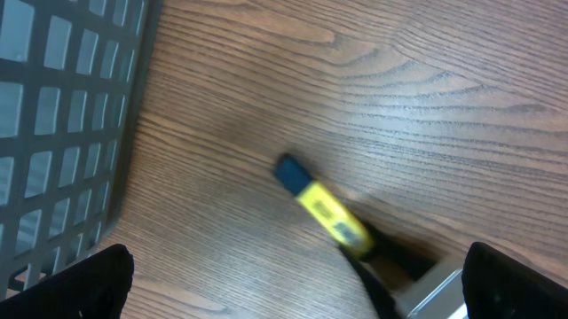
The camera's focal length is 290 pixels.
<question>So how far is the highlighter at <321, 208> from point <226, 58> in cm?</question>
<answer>15.9 centimetres</answer>
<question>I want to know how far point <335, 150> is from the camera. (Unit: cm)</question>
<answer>26.1 centimetres</answer>
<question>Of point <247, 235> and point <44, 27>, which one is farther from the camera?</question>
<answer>Point <247, 235></answer>
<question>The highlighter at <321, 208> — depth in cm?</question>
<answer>25.3 centimetres</answer>
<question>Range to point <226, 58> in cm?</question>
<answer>25.9 centimetres</answer>
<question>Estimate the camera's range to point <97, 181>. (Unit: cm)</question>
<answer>21.8 centimetres</answer>
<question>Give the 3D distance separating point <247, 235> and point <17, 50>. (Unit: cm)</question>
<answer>21.1 centimetres</answer>
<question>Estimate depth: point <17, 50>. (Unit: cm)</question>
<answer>13.0 centimetres</answer>
